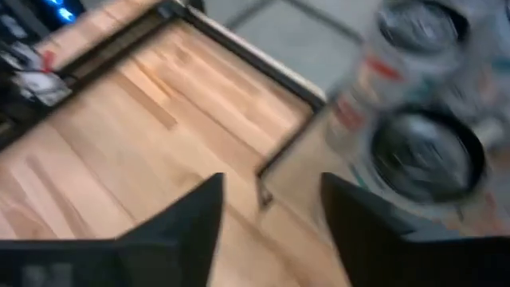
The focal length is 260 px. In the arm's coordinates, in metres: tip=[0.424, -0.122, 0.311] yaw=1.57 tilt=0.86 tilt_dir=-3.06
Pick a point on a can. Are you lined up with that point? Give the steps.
Can: at (411, 58)
Where the gripper would land, going straight down: (280, 252)
Error right in the image ≈ 0.082 m
Error up in the image ≈ 0.078 m
Image right, in the arm's axes = (cos(yaw), sin(yaw)) = (cos(1.57), sin(1.57)) = (0.001, 1.000)
Image up, in the arm's axes = (-sin(yaw), cos(yaw)) = (-1.000, 0.001)
Move = error right × image right + error up × image up = 0.082 × (0.001, 1.000) + 0.078 × (-1.000, 0.001) = (-0.078, 0.082) m
New position = tip + move = (0.424, -0.122) + (-0.078, 0.082) = (0.346, -0.040) m
Length of the move = √((-0.078)² + 0.082²) = 0.113 m
Lined up (within 0.02 m)? 0.113 ≥ 0.02, so no
